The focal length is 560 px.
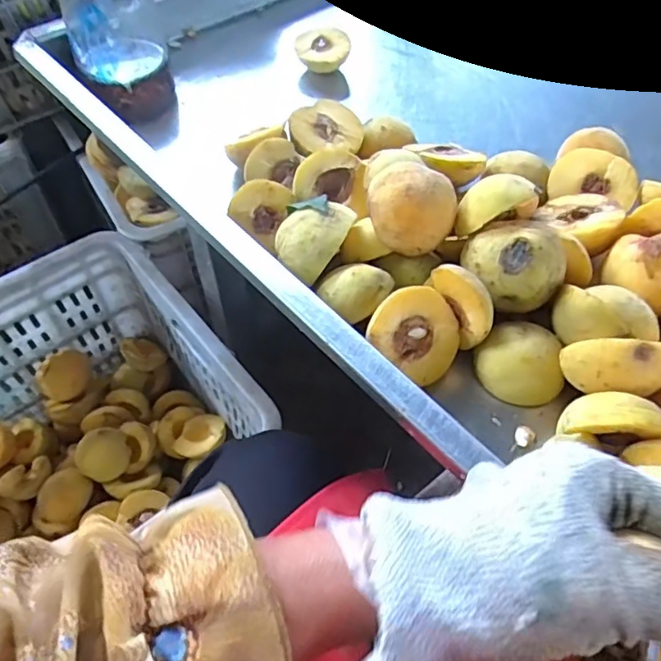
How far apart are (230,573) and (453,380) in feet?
0.925

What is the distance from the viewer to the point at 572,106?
2.051 ft

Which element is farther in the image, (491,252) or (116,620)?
(491,252)

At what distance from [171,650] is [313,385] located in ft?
2.159

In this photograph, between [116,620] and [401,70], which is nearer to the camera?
[116,620]

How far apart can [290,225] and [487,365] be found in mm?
178

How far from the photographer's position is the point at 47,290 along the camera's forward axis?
68.0 cm

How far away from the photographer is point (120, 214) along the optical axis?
693 mm

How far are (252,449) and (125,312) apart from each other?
42.2 centimetres

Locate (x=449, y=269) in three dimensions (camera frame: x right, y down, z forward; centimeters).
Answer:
(8.4, -4.3, 39.6)

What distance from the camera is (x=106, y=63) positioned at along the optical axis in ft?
1.820

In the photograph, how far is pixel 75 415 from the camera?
2.455 ft

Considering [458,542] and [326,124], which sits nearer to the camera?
[458,542]

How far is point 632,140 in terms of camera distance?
1.957 ft

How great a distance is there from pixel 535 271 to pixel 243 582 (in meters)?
0.297

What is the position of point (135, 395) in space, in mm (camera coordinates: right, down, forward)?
(-265, 89, 769)

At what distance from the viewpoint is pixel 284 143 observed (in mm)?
509

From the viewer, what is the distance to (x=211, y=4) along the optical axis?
719 millimetres

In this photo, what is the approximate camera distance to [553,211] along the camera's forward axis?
48.7 centimetres

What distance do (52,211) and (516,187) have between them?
0.741m

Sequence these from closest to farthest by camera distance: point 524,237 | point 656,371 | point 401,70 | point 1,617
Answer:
point 1,617
point 656,371
point 524,237
point 401,70

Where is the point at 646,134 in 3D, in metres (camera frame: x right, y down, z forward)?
(0.338, -0.209, 0.603)

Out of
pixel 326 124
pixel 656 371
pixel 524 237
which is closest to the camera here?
pixel 656 371
